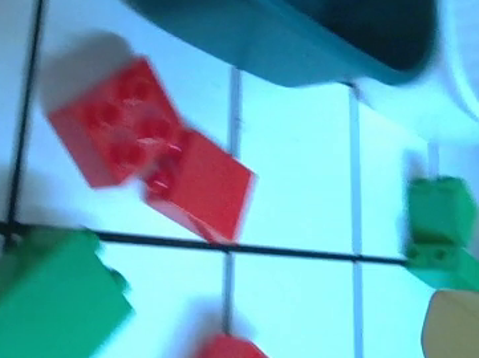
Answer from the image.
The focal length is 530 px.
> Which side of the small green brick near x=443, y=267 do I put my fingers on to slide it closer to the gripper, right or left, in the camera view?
right
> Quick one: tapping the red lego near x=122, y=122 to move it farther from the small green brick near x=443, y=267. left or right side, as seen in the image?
right
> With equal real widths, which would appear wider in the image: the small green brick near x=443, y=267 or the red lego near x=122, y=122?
the red lego
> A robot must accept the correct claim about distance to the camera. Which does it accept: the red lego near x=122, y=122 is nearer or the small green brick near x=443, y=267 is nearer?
the red lego is nearer
